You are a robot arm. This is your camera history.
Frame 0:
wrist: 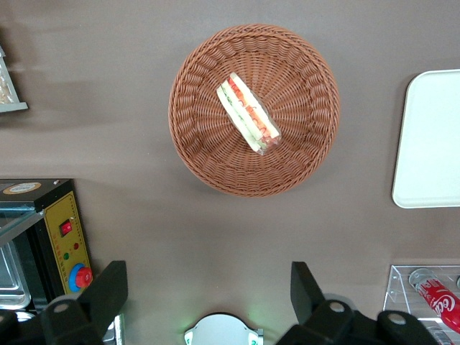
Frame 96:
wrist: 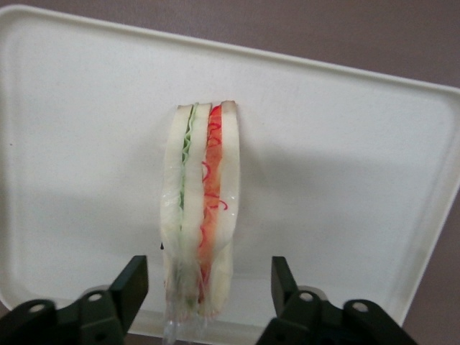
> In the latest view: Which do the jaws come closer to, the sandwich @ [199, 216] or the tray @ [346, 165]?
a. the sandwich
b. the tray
a
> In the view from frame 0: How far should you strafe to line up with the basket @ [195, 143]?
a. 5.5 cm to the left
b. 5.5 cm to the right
a
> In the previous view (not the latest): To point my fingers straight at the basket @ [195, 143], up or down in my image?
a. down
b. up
b
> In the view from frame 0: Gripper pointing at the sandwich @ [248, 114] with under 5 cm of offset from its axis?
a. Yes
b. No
b
